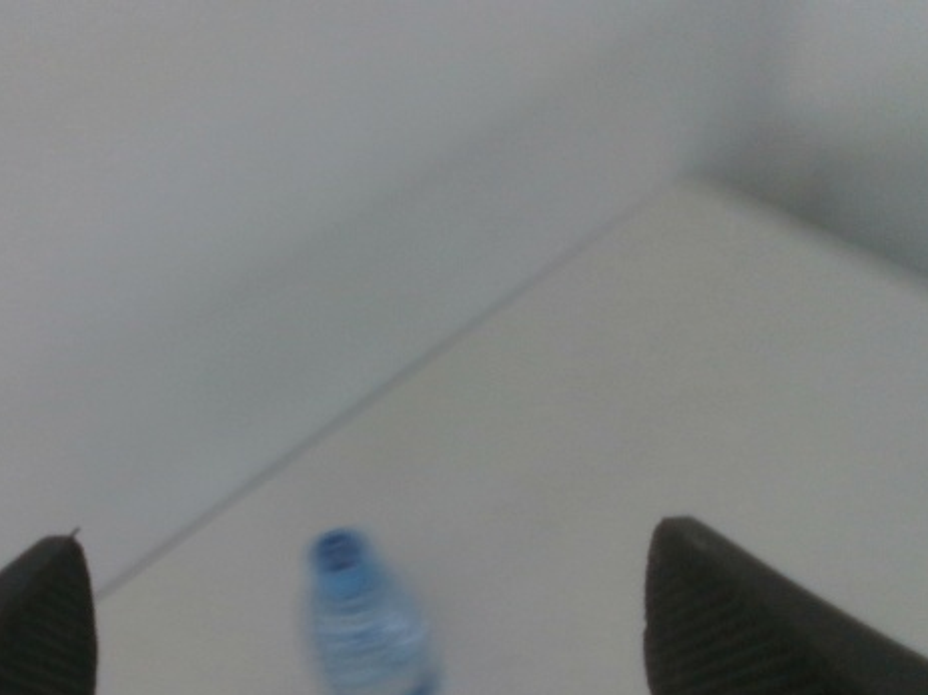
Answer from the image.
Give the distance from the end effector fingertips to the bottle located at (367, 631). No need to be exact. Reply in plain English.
Straight-line range from the fingertips to the bottle located at (367, 631): 36 centimeters.
